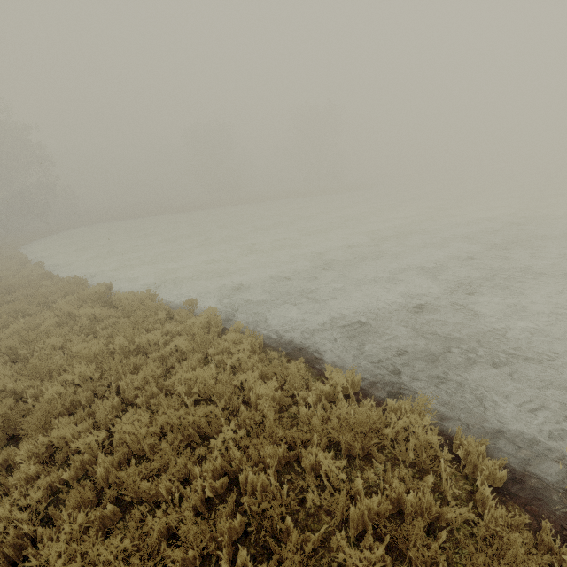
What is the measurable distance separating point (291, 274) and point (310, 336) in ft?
16.5

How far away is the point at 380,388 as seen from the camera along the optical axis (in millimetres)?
5070

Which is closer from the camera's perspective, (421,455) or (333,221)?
(421,455)

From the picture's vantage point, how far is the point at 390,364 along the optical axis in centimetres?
573

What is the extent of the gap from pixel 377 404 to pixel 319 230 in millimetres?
16957

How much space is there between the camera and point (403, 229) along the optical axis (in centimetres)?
1752

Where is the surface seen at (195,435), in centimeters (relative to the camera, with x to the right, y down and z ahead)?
(-133, 229, 427)

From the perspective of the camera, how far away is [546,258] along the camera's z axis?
33.5 ft

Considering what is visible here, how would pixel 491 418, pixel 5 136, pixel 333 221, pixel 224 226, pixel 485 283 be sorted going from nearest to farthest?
pixel 491 418
pixel 485 283
pixel 333 221
pixel 224 226
pixel 5 136

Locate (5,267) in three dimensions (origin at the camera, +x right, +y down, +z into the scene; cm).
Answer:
(-1609, -90, 1642)

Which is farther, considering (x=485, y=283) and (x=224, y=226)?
(x=224, y=226)

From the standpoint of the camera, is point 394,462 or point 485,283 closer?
point 394,462

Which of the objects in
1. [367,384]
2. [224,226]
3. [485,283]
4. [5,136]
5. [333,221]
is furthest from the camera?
[5,136]

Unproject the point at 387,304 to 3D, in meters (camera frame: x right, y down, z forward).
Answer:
(3.00, 0.60, 8.17)

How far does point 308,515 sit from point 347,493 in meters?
0.53

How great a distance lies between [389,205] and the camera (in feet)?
98.2

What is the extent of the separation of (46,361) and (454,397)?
8.02 meters

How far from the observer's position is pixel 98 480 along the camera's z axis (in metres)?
3.80

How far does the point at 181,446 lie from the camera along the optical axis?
4012 millimetres

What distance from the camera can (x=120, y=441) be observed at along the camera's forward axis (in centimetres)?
430
